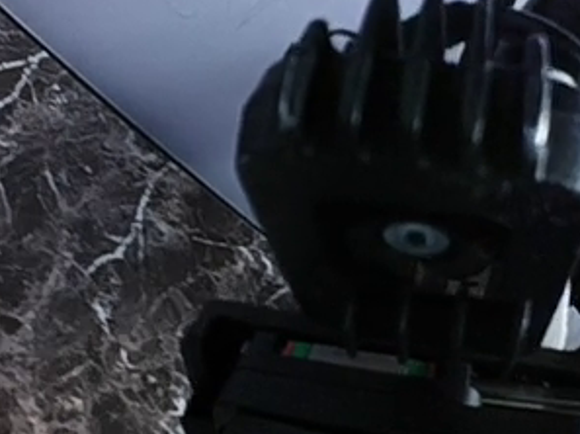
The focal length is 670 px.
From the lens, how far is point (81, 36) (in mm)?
715

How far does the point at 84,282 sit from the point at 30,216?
0.068 meters

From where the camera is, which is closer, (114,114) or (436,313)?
(436,313)

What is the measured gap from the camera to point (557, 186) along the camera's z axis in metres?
0.063

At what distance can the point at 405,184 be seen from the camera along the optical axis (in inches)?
2.67

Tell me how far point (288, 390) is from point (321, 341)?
1.4 cm

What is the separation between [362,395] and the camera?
0.403 ft

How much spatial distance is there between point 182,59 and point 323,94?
66.8 centimetres

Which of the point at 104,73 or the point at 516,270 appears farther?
the point at 104,73

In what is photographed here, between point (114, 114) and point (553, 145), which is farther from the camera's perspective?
point (114, 114)

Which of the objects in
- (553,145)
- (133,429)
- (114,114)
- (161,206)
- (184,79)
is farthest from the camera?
(184,79)

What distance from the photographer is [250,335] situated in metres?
0.140

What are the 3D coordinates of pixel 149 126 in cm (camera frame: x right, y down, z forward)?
(-16.0, -10.1, 74.7)

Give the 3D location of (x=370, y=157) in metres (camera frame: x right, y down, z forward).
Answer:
(0.008, -0.006, 0.065)

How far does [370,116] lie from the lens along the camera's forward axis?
65mm

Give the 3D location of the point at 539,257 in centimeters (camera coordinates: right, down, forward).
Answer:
(3.0, 0.5, 7.8)

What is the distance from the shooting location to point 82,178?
566 mm

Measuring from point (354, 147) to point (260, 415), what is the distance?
0.075 meters

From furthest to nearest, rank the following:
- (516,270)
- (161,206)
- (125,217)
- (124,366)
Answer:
(161,206), (125,217), (124,366), (516,270)

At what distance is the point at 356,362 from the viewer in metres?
0.130

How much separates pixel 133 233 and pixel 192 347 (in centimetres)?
43.7

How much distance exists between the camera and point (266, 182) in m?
0.075
